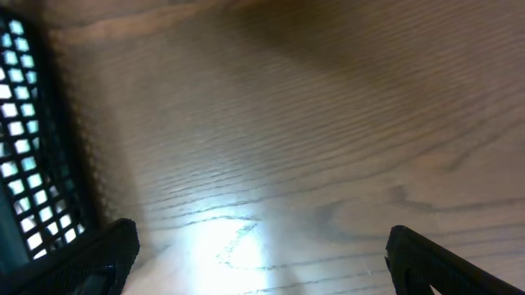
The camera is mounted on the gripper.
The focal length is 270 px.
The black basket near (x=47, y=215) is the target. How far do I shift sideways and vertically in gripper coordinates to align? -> 0.148 m to the left / 0.049 m down.
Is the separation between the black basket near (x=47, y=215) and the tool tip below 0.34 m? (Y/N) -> Y.
